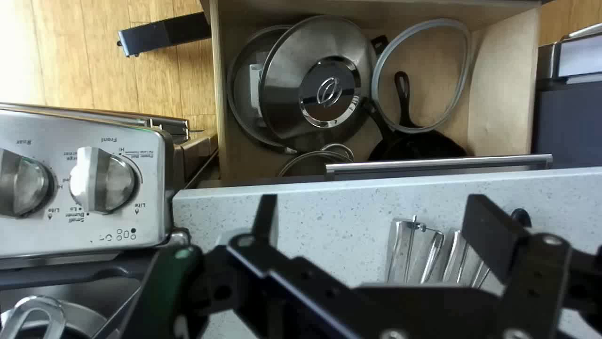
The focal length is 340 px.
Range to point (10,39)? Use inches. Digits only.
42.5
Which sits further from the lens, point (11,44) or point (200,261)?
point (11,44)
Between point (202,67) and point (402,113), which is nearer the lens?
point (402,113)
In this picture, how far from the camera is point (23,67)? Use inches. Digits only.
43.2
distance from camera to point (558,323)? Use inches. Digits only.
2.9
